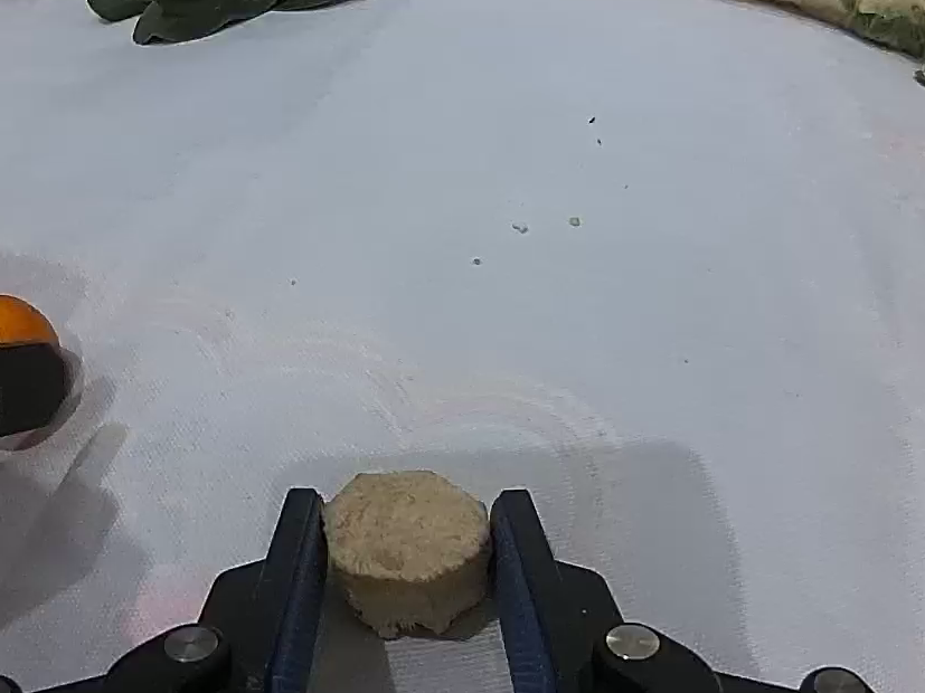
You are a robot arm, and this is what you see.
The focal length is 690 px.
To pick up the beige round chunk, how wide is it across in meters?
0.026 m.
